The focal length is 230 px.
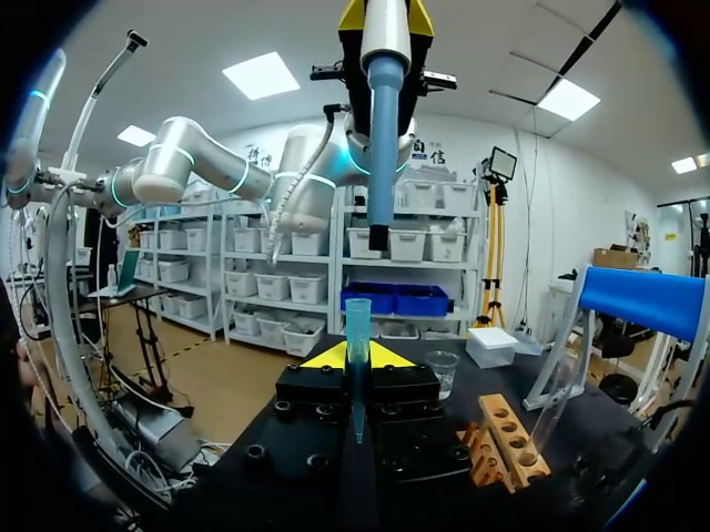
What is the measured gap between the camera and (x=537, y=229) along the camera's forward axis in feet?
6.930

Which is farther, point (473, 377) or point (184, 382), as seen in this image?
point (184, 382)

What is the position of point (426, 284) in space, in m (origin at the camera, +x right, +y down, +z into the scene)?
(0.677, 0.259, 2.306)

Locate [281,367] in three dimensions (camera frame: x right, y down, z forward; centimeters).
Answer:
(-66.5, 91.9, 175.0)

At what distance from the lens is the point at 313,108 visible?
88.70 inches

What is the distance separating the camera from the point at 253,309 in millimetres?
2341

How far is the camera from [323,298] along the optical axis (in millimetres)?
2073

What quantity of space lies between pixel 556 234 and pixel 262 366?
3438mm

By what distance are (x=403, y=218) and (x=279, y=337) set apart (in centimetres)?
157.6

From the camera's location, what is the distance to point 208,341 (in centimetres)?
198.7

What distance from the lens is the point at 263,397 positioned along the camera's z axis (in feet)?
4.266

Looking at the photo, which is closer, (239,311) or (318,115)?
(239,311)

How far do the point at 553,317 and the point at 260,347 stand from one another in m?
3.301

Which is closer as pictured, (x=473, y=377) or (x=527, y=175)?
(x=473, y=377)

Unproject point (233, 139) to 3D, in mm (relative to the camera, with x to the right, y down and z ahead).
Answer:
(-1754, -1663, 2599)

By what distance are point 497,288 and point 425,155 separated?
1530 mm

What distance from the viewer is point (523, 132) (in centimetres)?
207.9

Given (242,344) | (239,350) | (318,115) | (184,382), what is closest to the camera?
(184,382)

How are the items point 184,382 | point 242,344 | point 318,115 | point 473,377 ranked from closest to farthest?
point 473,377
point 184,382
point 242,344
point 318,115

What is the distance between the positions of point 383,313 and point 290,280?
33.33 inches

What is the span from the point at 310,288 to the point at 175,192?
5.383 feet

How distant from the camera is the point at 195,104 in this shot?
1.765 metres

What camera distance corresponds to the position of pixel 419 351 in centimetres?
60.3
